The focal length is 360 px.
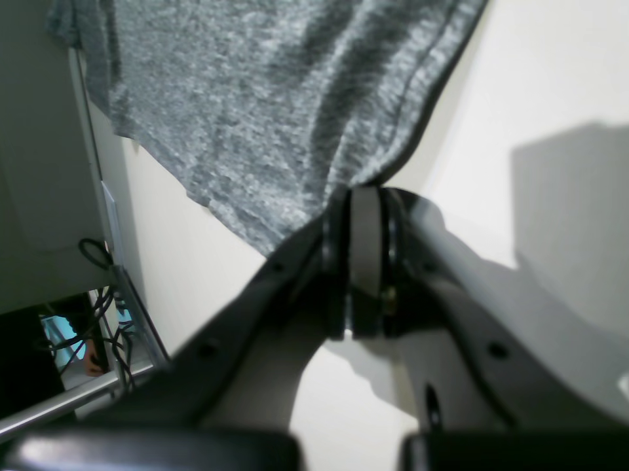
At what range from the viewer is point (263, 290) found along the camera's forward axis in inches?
3.16

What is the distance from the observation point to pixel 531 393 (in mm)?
51

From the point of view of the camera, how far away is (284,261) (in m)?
0.09

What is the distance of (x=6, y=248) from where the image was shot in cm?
59.8

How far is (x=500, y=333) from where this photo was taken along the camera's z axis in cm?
6.2

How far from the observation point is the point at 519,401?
50 mm
